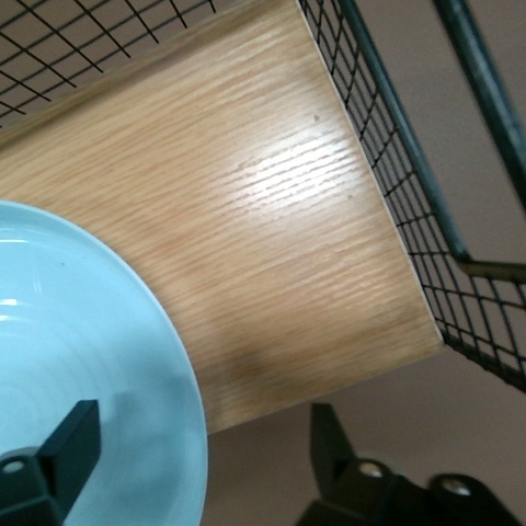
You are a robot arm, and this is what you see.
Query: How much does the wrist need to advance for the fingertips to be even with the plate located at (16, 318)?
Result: 0.023 m in the pointing direction.
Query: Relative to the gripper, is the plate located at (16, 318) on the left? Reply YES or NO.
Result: YES.
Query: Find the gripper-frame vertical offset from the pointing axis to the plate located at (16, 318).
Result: The gripper should go 0.034 m up.
